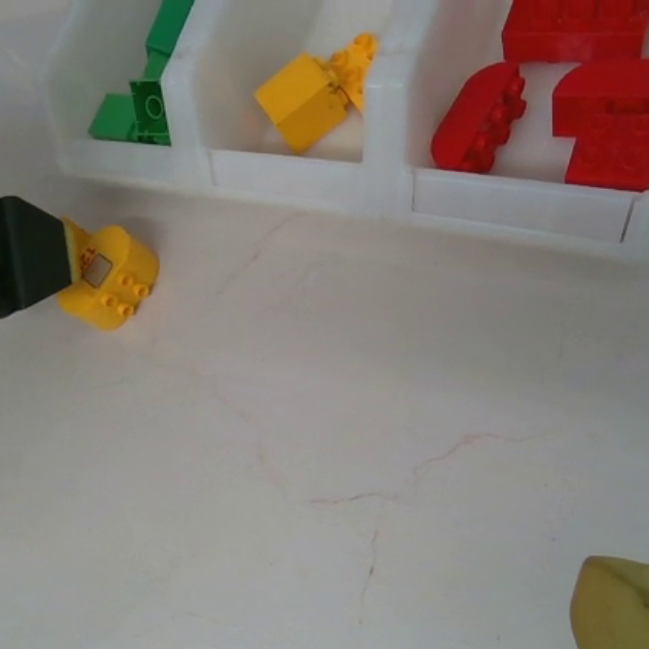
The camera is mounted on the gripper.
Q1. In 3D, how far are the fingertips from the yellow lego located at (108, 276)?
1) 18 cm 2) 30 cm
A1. 2) 30 cm

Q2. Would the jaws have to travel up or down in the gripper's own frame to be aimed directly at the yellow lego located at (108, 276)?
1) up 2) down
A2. 2) down

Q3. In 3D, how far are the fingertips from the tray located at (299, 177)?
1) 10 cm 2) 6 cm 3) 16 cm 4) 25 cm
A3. 4) 25 cm

